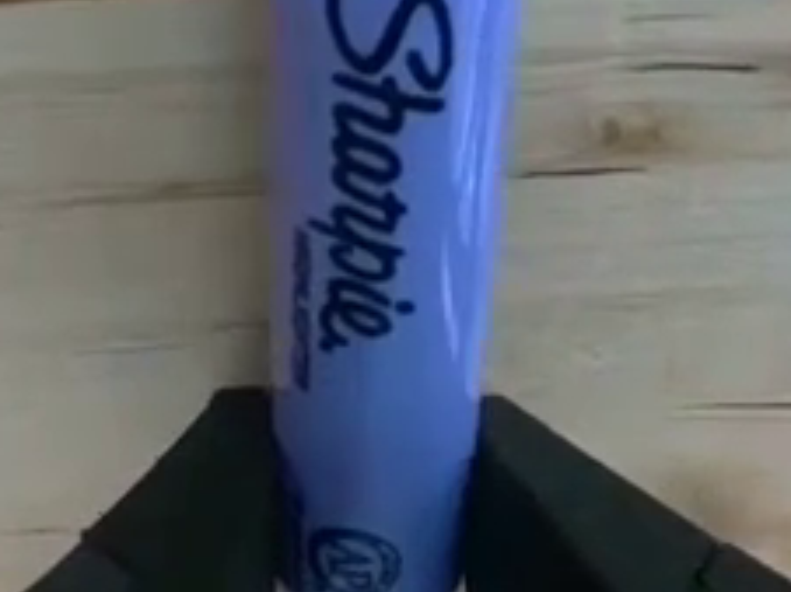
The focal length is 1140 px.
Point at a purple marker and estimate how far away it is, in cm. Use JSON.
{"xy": [400, 145], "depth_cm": 6.7}
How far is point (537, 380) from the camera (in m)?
0.083
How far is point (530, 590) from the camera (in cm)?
8.2
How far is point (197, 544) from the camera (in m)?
0.073
